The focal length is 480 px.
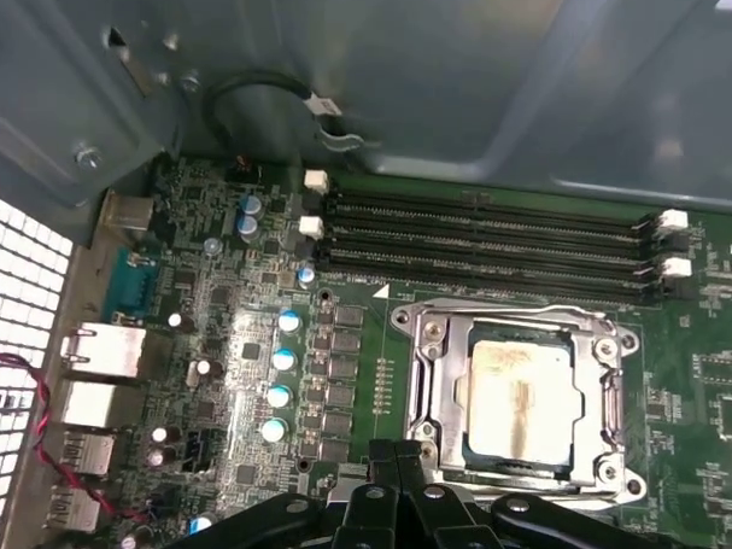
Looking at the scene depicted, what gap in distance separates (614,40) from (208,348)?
0.562ft

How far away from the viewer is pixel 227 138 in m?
0.187

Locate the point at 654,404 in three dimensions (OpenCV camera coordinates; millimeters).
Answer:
(116, 52, 191)

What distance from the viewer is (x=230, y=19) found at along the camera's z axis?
0.450 feet

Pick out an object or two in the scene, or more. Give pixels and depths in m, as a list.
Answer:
- case [462, 66]: 0.149 m
- cpu cover [432, 368]: 0.186 m

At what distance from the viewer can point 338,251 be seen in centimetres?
20.1

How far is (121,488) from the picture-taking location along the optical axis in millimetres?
173

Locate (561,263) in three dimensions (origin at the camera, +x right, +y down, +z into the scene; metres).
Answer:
(0.083, -0.005, 0.203)

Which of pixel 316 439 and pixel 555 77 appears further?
pixel 316 439

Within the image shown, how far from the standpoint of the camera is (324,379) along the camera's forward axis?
18.8cm

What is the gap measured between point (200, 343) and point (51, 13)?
0.121 meters

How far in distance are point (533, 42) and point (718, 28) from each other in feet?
0.146

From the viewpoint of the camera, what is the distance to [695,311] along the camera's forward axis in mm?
202

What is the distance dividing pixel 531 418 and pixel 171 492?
0.137m

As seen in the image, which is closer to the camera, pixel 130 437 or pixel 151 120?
pixel 151 120

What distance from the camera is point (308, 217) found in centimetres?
18.6

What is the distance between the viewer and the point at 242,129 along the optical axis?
0.611 ft

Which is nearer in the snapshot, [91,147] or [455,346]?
[91,147]
